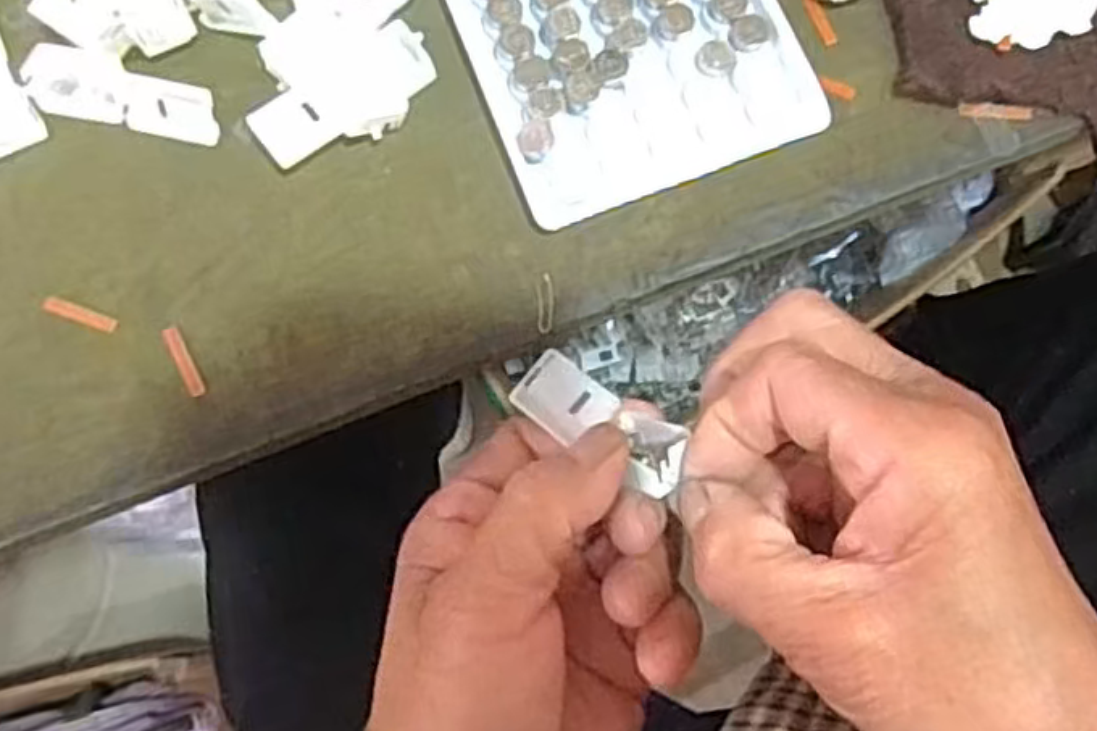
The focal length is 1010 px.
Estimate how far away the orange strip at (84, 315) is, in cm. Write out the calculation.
Opposite edges: (43, 301), (117, 329)
True size ≈ 2.3 cm
Size in pixels = √((117 − 43)² + (329 − 301)²) = 79 px
Distance from the camera = focal length × true size ÷ size in pixels = 1010 × 2.3 ÷ 79 = 29.4 cm
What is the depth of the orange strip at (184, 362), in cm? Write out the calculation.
Opposite edges: (167, 327), (200, 397)
True size ≈ 2.2 cm
Size in pixels = √((200 − 167)² + (397 − 327)²) = 77 px
Distance from the camera = focal length × true size ÷ size in pixels = 1010 × 2.2 ÷ 77 = 28.9 cm
